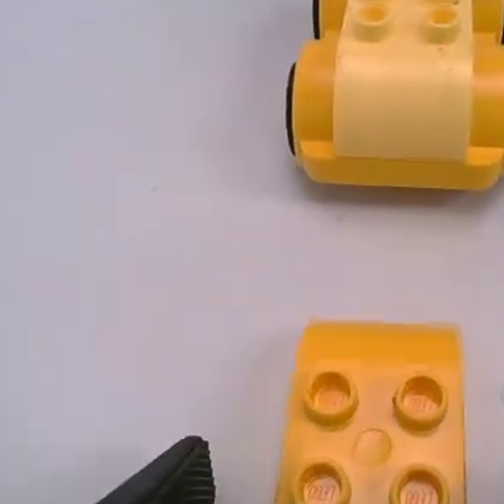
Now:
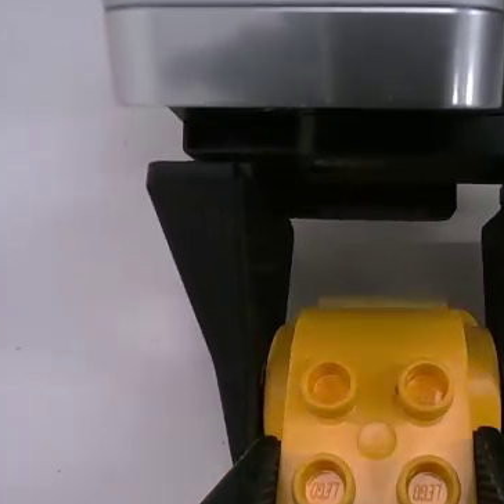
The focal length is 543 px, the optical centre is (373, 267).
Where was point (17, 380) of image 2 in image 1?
[125, 37]
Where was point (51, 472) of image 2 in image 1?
[158, 85]
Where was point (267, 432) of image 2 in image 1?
on the gripper
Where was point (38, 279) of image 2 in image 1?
out of view
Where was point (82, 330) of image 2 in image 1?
[176, 11]
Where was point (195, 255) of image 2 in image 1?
moved
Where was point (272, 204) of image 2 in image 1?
out of view
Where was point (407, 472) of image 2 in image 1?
moved
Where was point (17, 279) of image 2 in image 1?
out of view
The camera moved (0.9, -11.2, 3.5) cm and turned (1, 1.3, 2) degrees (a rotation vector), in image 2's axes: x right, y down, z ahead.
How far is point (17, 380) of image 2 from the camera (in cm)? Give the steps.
Match in image 1: (125, 37)
Lens distortion: too large to triangulate
Estimated depth ≈ 16.1 cm
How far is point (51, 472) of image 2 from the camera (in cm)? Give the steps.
Match in image 1: (158, 85)
Lens distortion: small
With the camera's turn undone = (158, 85) rotated by (-1, -1.3, -2) degrees = (139, 102)
Shift in y = 102 - 472 = -370 px
Pixels from centre = 102 - 267 = -165 px
Depth = (focal length × move down - pixels from centre × move ahead) / shift = (543 × (-11.2) - (-165) × 3.5) / (-370) = (-6081.6 - (-577.5)) / (-370) = -5504.1 / (-370) = 14.9 cm
